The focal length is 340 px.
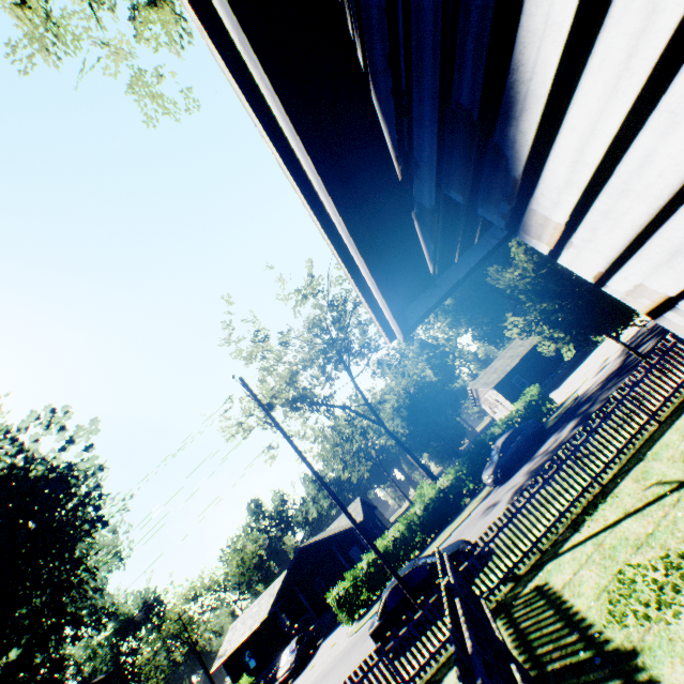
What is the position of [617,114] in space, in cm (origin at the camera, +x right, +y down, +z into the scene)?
(83, -69, 104)

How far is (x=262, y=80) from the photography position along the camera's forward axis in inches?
57.3

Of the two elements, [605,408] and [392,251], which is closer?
[392,251]

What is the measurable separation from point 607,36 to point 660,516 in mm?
8886

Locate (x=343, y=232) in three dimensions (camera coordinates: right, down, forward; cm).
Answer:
(1, -67, 208)

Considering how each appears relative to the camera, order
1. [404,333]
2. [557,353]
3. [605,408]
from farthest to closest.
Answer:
[557,353] > [605,408] > [404,333]

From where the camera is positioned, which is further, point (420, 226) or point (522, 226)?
point (420, 226)

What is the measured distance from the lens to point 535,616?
730 cm

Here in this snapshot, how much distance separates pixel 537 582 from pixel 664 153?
1039cm

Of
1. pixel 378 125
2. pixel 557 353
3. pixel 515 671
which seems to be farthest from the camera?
pixel 557 353

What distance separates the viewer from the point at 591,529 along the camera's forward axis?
8.24 meters

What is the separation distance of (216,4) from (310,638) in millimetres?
37067

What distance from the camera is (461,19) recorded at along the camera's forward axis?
1.18 metres

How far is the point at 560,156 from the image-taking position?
4.16 feet

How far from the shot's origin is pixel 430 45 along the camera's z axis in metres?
1.34

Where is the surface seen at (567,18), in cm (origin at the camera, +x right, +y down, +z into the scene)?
(64, -91, 96)

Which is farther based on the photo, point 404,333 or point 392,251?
point 404,333

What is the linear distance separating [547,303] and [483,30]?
14215 mm

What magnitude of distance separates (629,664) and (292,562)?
33.4m

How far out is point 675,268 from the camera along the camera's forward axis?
124 centimetres

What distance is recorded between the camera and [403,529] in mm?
25416

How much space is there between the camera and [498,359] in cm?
4430

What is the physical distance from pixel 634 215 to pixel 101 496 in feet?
65.6
